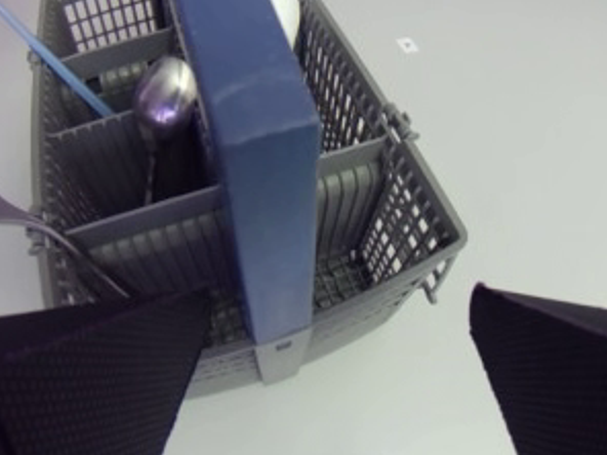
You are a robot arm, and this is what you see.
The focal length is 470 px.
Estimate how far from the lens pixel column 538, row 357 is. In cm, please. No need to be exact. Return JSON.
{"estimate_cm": 7}
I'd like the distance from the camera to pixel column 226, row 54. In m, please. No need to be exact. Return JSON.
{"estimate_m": 0.07}
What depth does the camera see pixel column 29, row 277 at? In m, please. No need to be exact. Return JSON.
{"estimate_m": 0.27}
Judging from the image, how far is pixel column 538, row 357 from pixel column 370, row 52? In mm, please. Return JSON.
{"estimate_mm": 344}
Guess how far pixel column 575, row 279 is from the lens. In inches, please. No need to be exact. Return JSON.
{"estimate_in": 11}
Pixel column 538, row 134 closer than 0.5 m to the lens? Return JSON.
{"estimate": true}
